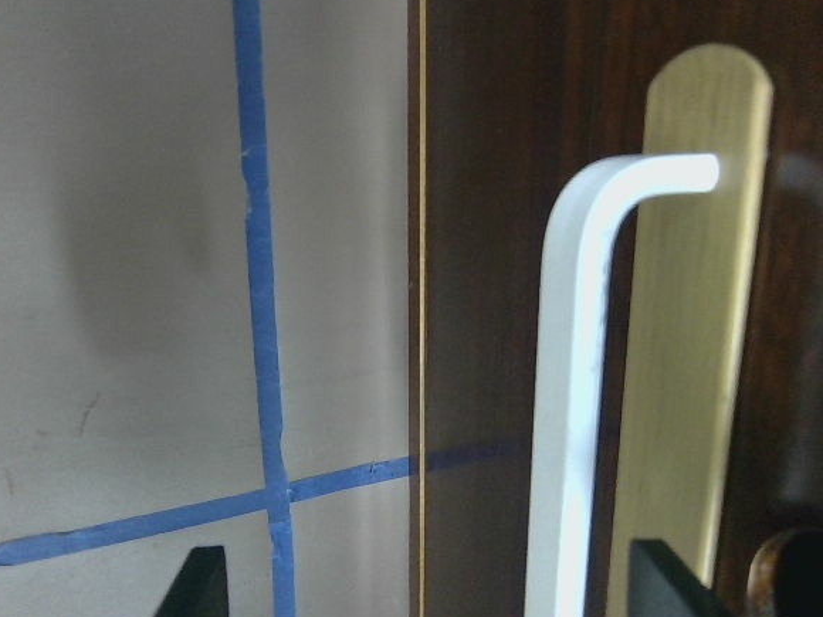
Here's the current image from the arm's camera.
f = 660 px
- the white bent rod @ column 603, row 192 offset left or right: 3 centimeters to the right
